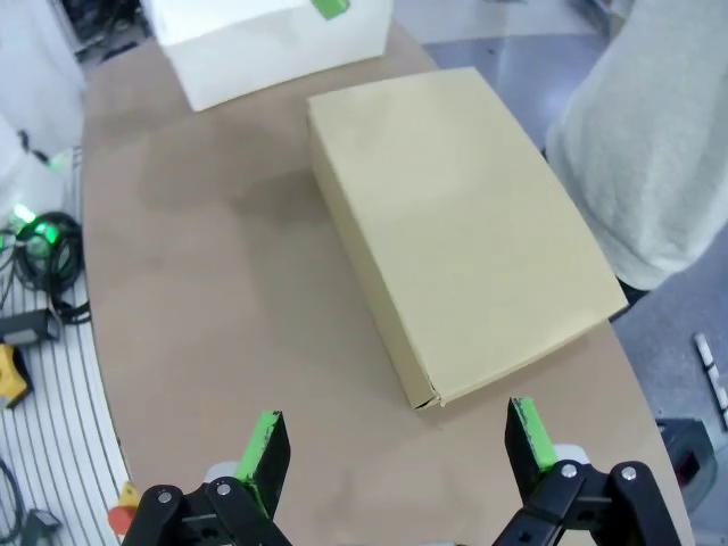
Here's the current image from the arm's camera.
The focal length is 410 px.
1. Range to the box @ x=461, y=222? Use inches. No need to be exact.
14 in.
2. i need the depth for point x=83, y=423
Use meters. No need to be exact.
0.50 m.
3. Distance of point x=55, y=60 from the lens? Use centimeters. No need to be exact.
126 cm.
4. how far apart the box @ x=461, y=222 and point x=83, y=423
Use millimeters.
596 mm.
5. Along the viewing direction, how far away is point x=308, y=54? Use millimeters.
559 mm.
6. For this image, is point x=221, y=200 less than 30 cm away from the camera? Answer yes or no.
No.
